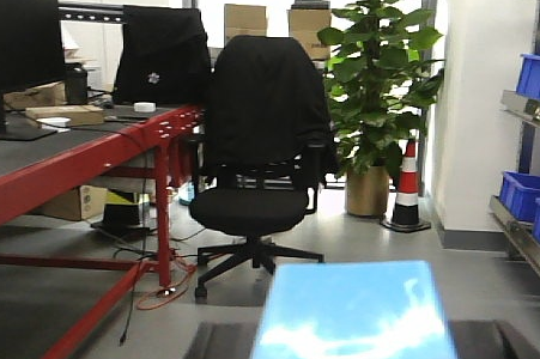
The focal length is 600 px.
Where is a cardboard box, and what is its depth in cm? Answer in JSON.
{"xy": [246, 19], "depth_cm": 322.9}
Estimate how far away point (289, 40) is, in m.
2.70
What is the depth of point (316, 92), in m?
2.67
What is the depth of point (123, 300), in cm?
247.9
